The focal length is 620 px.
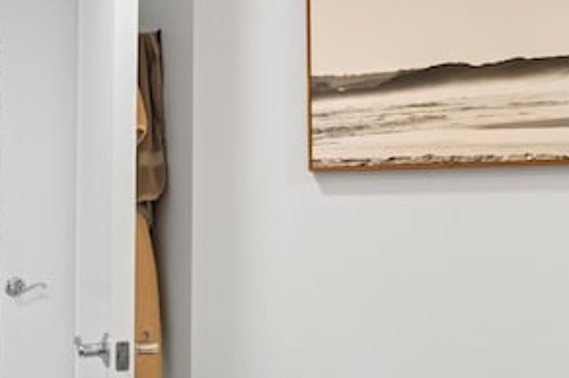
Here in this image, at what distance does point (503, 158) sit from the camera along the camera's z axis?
137 centimetres

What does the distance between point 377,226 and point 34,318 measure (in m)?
1.24

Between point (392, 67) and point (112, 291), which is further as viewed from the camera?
point (392, 67)

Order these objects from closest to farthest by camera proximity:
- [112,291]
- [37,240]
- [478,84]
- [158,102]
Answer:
[112,291] → [478,84] → [158,102] → [37,240]

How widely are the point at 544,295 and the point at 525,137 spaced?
33 centimetres

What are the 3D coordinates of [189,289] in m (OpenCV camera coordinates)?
(-0.24, 0.26, 1.55)

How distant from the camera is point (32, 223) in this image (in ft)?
6.67

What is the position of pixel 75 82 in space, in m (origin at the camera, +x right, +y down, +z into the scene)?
(-0.73, -0.37, 2.12)

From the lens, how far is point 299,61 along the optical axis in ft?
5.03

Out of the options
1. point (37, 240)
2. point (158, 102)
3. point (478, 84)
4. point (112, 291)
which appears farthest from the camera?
point (37, 240)

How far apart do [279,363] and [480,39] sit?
0.84 metres

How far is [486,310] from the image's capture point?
1.40m

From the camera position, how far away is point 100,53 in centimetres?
136

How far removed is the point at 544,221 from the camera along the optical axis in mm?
1373

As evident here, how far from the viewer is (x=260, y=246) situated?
153 centimetres

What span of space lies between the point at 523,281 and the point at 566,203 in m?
0.18

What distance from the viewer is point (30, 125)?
204 cm

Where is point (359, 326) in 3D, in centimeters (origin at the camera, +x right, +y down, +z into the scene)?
(17, 32, 146)

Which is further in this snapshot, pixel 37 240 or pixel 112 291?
pixel 37 240

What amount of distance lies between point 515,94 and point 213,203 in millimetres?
703

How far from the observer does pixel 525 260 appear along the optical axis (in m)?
1.38

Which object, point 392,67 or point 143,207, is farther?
point 143,207

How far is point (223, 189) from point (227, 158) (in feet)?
0.26
